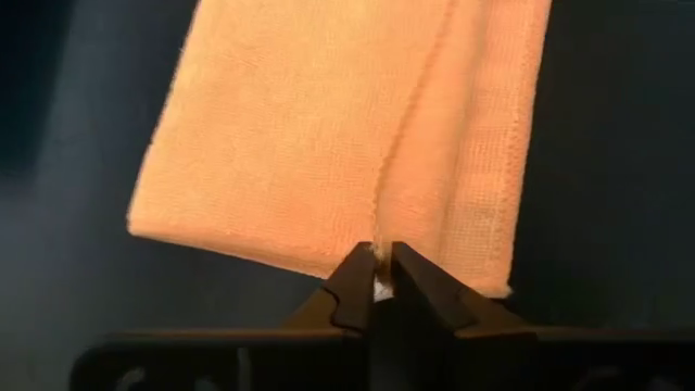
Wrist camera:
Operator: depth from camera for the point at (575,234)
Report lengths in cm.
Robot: I'd estimate 13.1 centimeters.
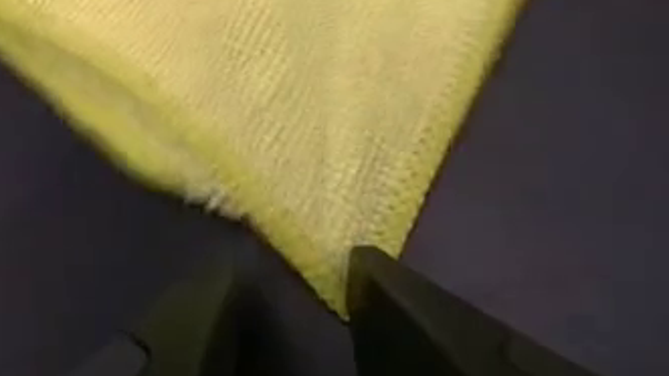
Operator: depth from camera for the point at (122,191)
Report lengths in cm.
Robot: I'd estimate 12.4 centimeters.
